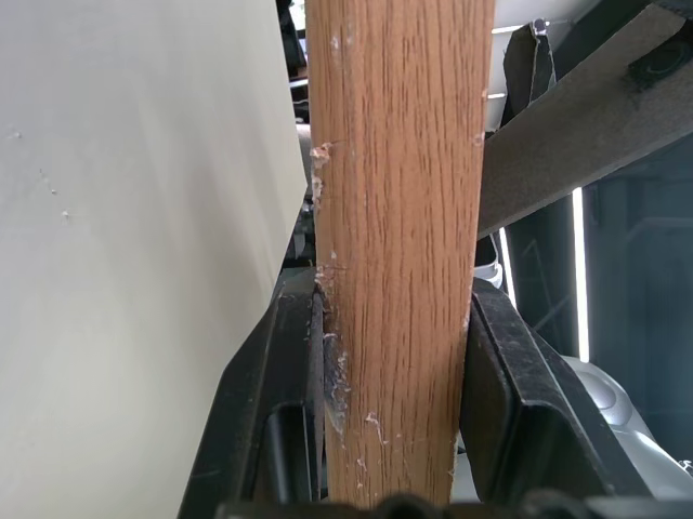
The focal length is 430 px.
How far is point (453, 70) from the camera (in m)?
0.065
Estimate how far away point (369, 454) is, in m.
0.085
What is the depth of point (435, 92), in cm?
6.6
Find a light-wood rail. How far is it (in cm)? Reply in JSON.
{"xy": [401, 249], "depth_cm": 7.1}
